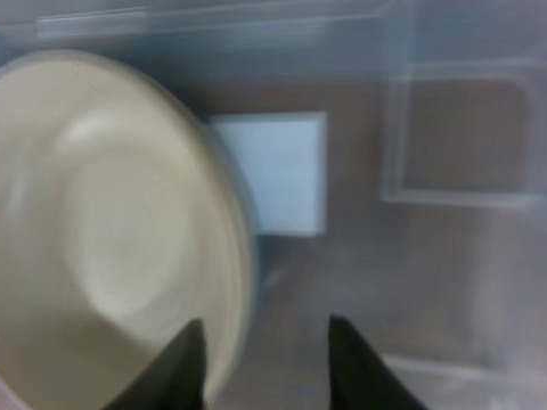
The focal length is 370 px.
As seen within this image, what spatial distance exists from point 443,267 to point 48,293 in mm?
253

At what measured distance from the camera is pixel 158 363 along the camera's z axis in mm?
71

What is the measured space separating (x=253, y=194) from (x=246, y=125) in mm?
43

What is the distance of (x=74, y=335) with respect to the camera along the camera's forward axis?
0.238m

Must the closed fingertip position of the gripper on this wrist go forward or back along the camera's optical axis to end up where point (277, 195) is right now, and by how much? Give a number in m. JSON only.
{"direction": "forward", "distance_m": 0.137}

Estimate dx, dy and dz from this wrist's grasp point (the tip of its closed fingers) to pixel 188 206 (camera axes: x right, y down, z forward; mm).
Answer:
(-47, -33, 128)

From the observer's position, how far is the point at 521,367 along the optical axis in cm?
21.6

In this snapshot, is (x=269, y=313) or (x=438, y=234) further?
(x=269, y=313)

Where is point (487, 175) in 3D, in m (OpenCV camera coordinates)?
(0.115, -0.016, 0.203)

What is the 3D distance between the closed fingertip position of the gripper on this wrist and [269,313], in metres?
0.156

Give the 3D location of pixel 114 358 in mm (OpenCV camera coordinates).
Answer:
(-100, 97, 228)

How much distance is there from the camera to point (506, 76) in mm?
194

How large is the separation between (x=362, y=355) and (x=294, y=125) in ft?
0.548

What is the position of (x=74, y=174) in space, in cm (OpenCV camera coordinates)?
(-13.2, -2.0, 23.9)

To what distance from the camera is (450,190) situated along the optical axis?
0.685 ft

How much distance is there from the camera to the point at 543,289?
0.680 ft

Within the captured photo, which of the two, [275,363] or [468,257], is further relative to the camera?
[275,363]

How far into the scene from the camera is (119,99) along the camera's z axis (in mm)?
194

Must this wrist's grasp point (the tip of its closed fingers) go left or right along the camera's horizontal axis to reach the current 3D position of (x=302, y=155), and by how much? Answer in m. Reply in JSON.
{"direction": "right", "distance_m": 0.022}

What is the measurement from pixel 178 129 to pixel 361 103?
10.9cm

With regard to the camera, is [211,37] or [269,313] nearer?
[211,37]

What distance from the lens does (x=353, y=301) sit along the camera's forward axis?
23.2 centimetres

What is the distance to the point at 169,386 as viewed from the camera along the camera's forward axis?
6.5 cm

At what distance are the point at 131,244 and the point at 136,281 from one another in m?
0.025

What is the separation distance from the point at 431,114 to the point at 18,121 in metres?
0.233
